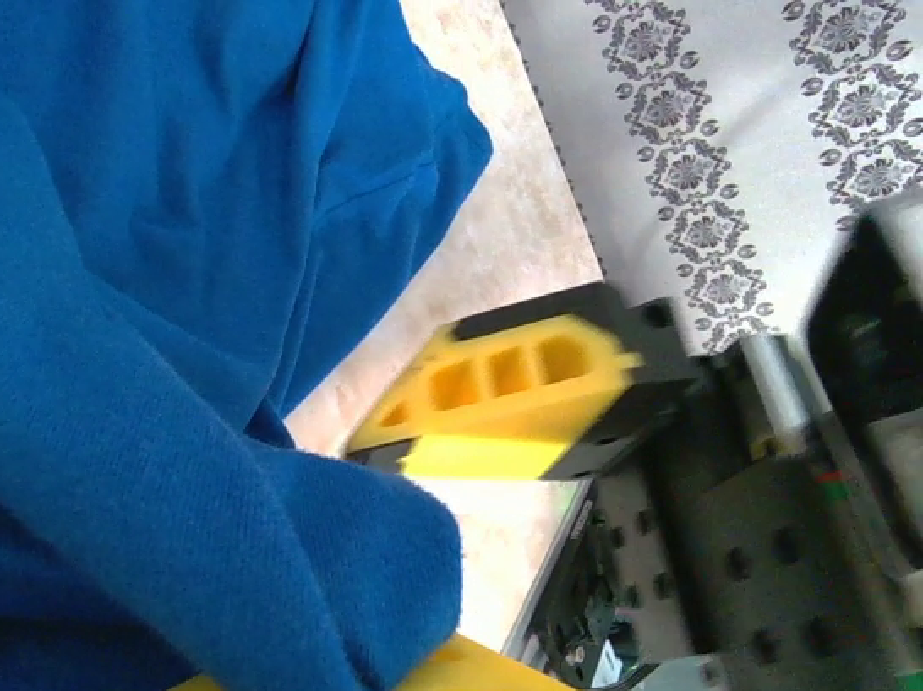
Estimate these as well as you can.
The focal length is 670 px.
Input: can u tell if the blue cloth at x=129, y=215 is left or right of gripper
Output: Left, no doubt.
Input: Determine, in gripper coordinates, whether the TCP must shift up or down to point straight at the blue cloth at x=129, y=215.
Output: The gripper should go up.
